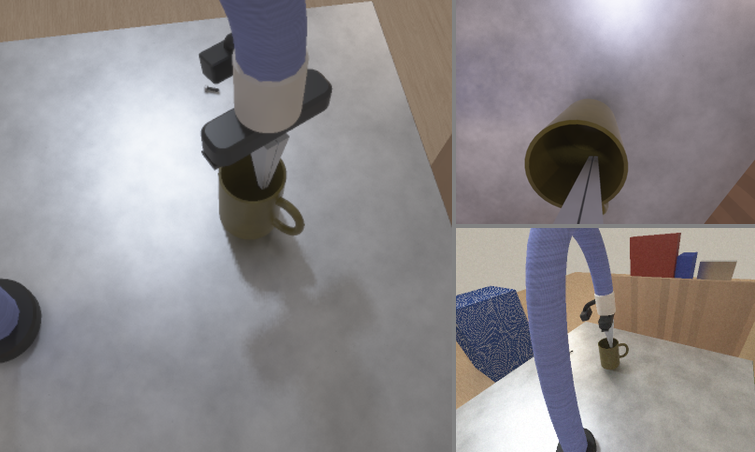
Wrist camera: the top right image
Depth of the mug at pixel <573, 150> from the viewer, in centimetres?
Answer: around 18.2 centimetres
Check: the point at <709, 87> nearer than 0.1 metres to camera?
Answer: nope
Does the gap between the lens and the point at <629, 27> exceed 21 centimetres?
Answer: nope
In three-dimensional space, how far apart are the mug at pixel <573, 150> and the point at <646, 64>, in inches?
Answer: around 5.5 inches
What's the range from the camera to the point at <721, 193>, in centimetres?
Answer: around 22.0 centimetres
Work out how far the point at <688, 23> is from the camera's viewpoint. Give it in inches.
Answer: around 6.5 inches
